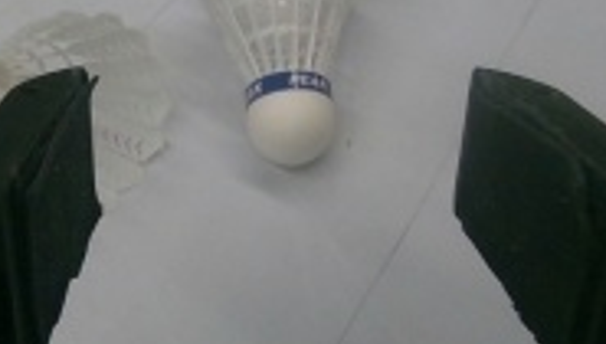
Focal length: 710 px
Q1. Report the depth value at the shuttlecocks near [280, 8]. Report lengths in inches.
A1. Roughly 8.0 inches.

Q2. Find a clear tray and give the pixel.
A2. I don't see a clear tray.

